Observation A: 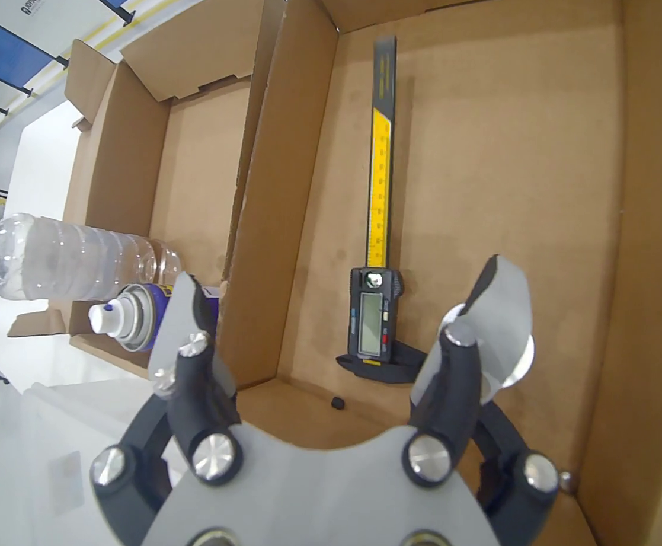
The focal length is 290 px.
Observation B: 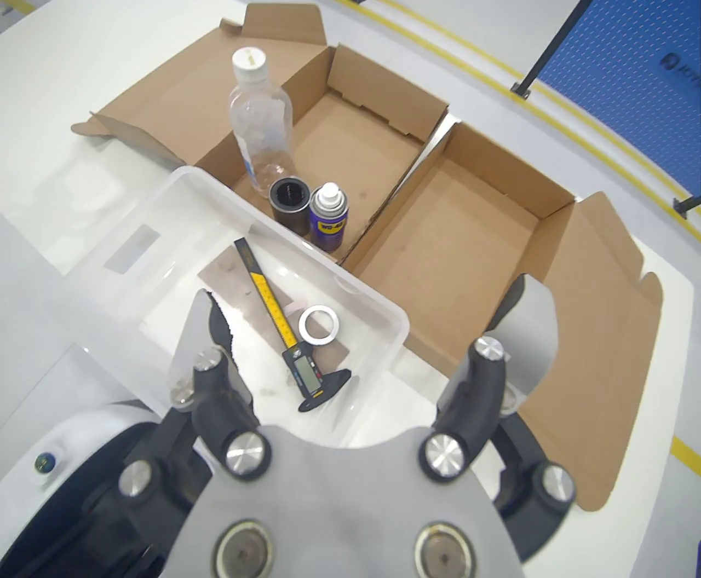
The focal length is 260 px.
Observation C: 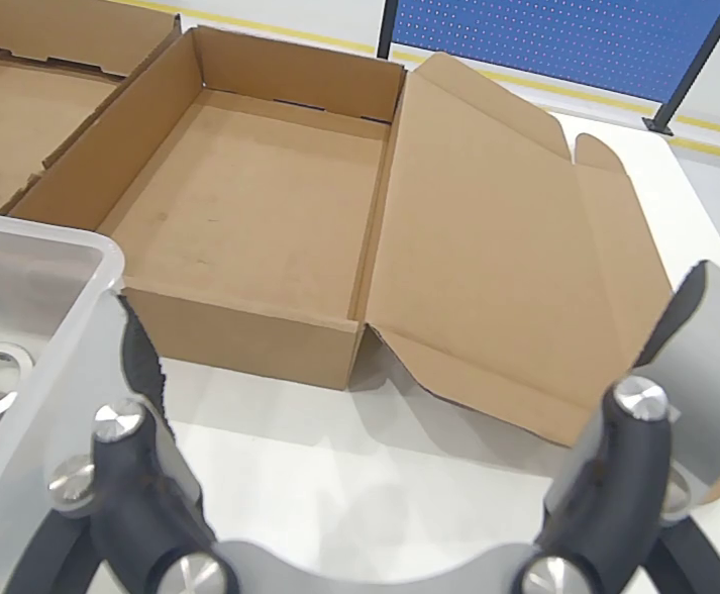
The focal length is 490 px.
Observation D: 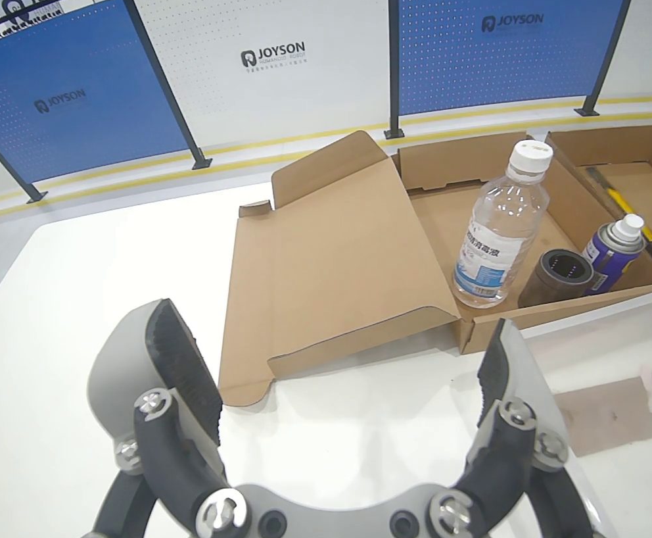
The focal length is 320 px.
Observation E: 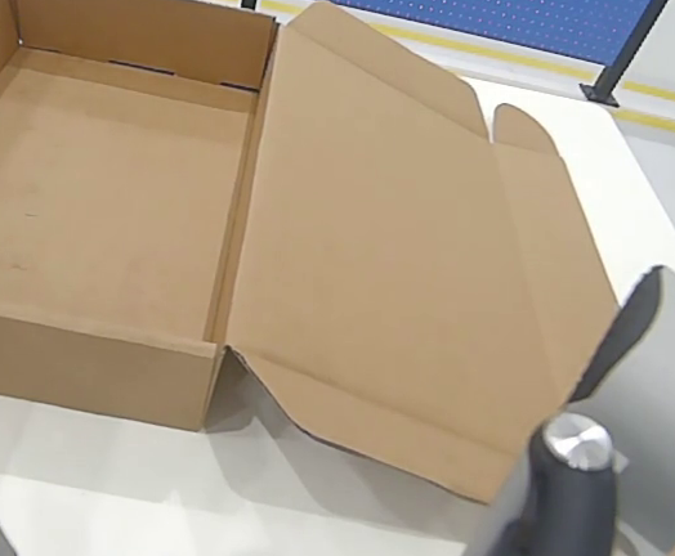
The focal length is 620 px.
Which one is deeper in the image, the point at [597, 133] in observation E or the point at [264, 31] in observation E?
point at [597, 133] in observation E
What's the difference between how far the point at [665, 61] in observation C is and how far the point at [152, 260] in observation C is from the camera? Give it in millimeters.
1746
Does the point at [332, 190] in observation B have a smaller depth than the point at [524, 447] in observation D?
no
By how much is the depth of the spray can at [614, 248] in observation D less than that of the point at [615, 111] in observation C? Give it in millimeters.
2045
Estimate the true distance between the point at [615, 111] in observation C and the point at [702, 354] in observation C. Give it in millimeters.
2739
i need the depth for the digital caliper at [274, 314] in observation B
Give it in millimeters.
325
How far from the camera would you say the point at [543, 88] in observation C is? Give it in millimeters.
2306
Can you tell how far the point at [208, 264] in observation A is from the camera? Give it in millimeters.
282
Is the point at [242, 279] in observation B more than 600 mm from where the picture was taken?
no
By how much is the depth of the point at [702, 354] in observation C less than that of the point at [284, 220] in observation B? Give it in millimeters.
240
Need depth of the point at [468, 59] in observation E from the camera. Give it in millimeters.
2497
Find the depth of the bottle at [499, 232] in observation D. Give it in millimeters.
288
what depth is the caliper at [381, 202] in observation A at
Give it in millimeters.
188
